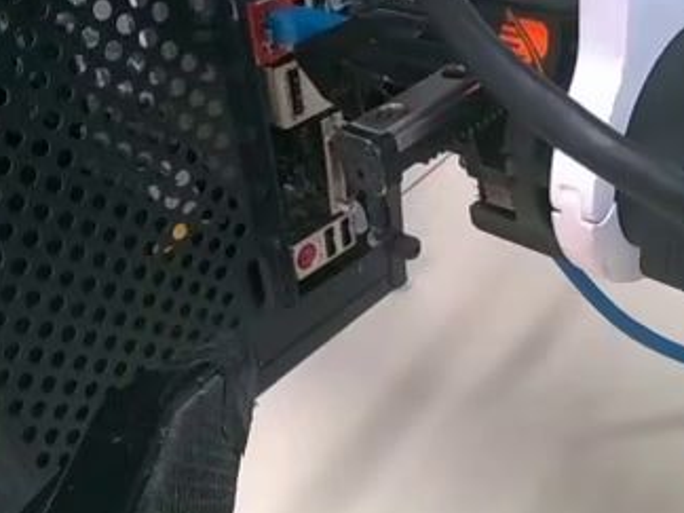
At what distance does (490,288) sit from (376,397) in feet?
0.242

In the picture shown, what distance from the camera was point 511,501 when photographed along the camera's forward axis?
0.247 metres

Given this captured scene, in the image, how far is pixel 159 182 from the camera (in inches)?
9.34

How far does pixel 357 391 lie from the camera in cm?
29.2

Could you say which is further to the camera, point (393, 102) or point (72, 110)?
point (72, 110)

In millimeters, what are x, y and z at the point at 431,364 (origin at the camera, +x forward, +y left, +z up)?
(301, -33, -39)

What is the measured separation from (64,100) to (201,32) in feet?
0.142

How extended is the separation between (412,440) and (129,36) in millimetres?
150

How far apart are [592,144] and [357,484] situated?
0.179 metres

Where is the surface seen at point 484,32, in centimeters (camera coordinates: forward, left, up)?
(11.1, -1.9, 3.0)

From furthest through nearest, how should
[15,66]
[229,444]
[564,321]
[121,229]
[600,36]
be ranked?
[564,321]
[121,229]
[15,66]
[600,36]
[229,444]

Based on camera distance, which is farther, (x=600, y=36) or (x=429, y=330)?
(x=429, y=330)

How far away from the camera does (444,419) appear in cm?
27.8

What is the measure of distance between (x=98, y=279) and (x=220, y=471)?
0.506 feet

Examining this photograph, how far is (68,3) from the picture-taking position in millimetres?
200

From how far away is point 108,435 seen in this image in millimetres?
75

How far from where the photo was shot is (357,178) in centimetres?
15.8

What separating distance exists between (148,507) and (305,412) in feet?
0.730

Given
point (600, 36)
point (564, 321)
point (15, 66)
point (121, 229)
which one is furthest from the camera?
point (564, 321)

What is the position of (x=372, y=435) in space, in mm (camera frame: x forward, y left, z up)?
(275, -11, -60)

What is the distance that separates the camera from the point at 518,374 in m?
0.291

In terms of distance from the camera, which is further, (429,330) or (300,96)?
(429,330)

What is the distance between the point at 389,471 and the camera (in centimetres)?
26.2
